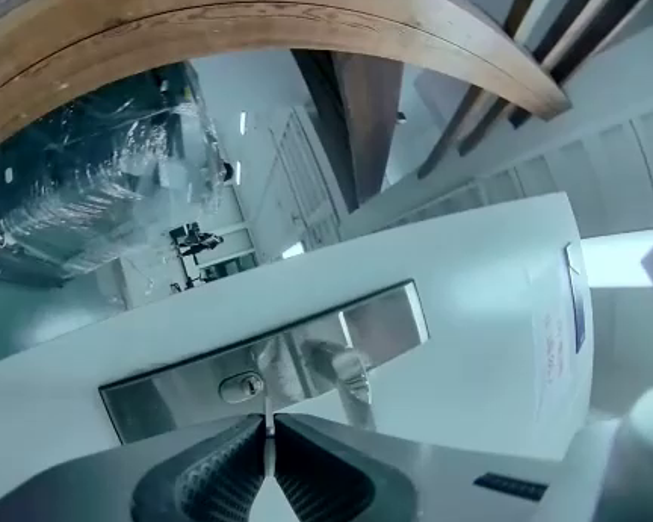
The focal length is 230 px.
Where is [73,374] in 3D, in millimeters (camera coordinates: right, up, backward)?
(-221, -93, -106)

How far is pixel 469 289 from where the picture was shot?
0.309m

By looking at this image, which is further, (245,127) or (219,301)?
(245,127)

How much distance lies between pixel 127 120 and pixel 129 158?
0.112 m

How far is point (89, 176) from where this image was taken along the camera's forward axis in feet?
1.439

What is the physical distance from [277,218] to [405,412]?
399.1 cm

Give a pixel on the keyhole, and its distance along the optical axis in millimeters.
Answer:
(241,388), 162 millimeters

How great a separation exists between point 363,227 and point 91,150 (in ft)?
6.843

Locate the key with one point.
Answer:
(269, 430)

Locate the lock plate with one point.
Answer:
(177, 400)

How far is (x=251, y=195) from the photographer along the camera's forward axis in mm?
4167

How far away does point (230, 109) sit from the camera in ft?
9.618

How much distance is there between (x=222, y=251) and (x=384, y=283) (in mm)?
4250

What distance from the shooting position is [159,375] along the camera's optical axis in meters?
0.139

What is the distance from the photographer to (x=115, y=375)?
12.5 cm

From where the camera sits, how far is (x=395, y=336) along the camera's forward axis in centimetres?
23.4

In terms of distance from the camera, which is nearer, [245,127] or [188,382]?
[188,382]

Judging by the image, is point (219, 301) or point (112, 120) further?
point (112, 120)

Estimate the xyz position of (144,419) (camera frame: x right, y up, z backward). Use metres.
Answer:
(-0.150, -0.132, -0.122)

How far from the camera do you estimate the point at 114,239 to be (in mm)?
724
